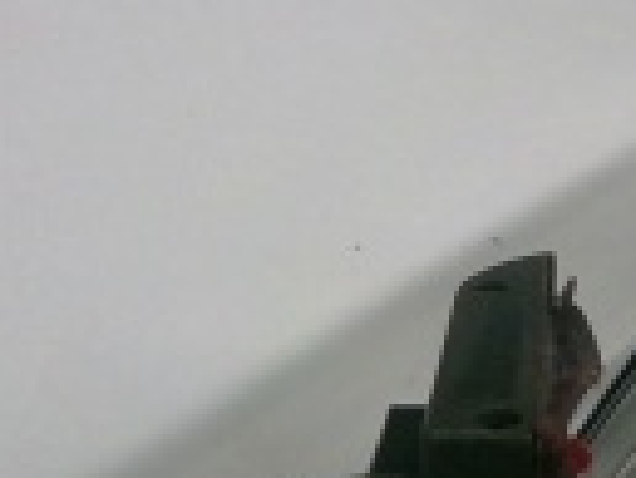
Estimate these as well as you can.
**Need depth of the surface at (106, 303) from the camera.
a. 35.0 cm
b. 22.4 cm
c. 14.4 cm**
b

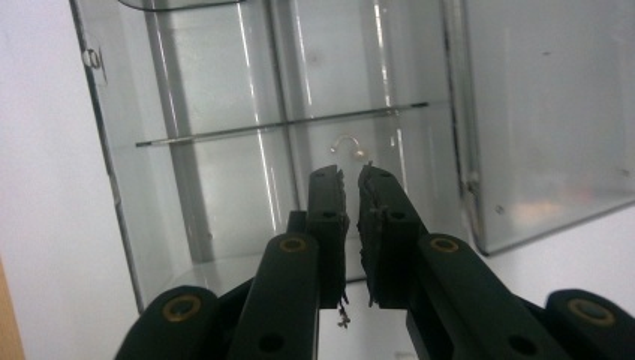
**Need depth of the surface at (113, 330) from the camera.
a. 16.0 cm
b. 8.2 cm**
a

